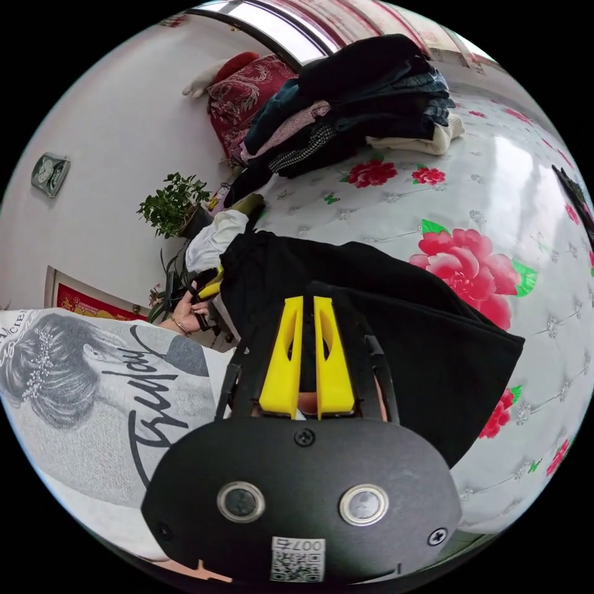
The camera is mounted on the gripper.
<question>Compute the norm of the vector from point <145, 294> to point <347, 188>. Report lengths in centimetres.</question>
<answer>~144.7 centimeters</answer>
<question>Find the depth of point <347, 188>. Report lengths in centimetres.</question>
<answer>~40.0 centimeters</answer>
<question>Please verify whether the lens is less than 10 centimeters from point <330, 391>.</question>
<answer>yes</answer>
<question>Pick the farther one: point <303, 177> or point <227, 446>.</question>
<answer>point <303, 177></answer>
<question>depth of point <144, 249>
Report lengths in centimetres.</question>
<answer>~91.2 centimeters</answer>
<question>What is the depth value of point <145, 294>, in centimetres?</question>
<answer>~102.4 centimeters</answer>
